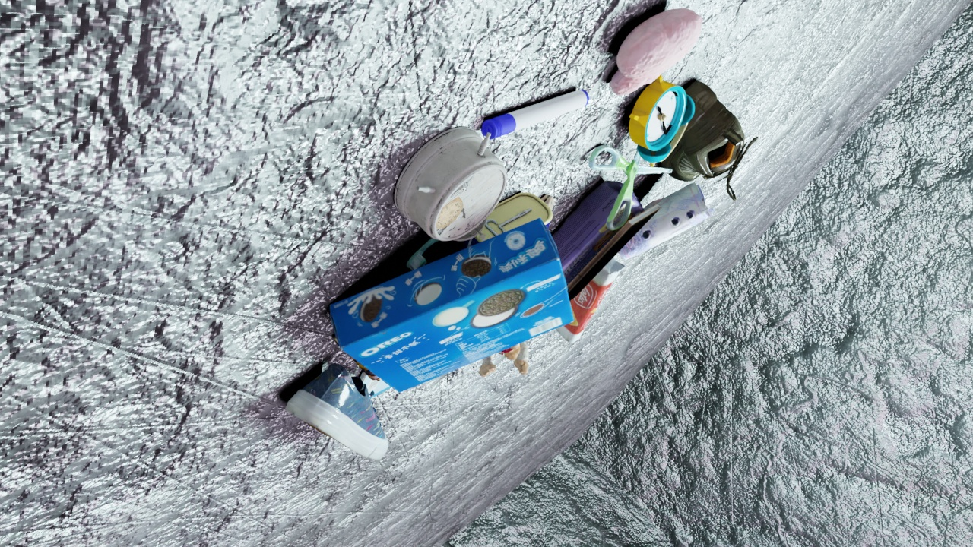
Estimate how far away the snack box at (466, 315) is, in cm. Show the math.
Endpoints: (342, 350), (560, 261)
True size: about 26.1 cm
Size in pixels = sqrt((560 - 342)^2 + (350 - 261)^2) = 235 px
Focal length: about 700 px
Distance from the camera = focal length * true size / size in pixels = 700 * 26.1 / 235 = 77.7 cm
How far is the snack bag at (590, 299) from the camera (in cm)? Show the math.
Endpoints: (614, 258), (563, 337)
True size: about 16.4 cm
Size in pixels = sqrt((614 - 563)^2 + (337 - 258)^2) = 94 px
Distance from the camera = focal length * true size / size in pixels = 700 * 16.4 / 94 = 122.1 cm
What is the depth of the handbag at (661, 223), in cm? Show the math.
Endpoints: (616, 256), (708, 208)
True size: about 17.0 cm
Size in pixels = sqrt((708 - 616)^2 + (256 - 208)^2) = 104 px
Distance from the camera = focal length * true size / size in pixels = 700 * 17.0 / 104 = 114.4 cm
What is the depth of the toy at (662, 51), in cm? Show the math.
Endpoints: (610, 87), (701, 17)
True size: about 12.2 cm
Size in pixels = sqrt((701 - 610)^2 + (87 - 17)^2) = 115 px
Distance from the camera = focal length * true size / size in pixels = 700 * 12.2 / 115 = 74.3 cm
